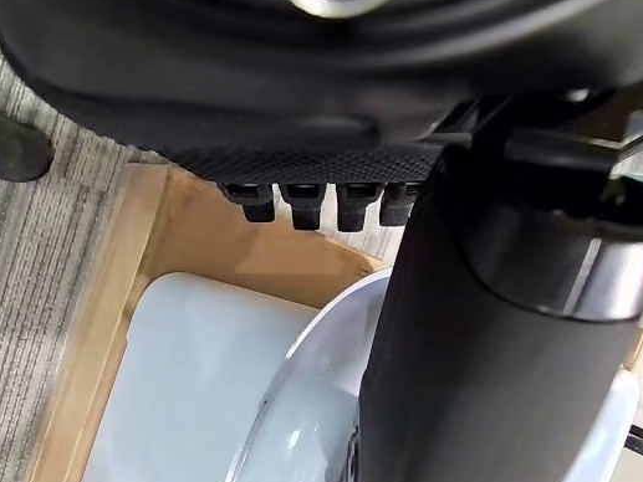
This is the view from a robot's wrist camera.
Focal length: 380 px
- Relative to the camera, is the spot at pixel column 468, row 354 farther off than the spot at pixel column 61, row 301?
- no
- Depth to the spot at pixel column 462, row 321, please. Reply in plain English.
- It's roughly 6.4 cm from the lens.
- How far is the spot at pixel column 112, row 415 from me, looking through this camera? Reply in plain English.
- It's roughly 36.9 cm from the lens.
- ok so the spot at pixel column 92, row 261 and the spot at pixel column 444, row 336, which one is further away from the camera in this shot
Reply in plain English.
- That's the spot at pixel column 92, row 261.
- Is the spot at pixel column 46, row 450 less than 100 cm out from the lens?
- yes
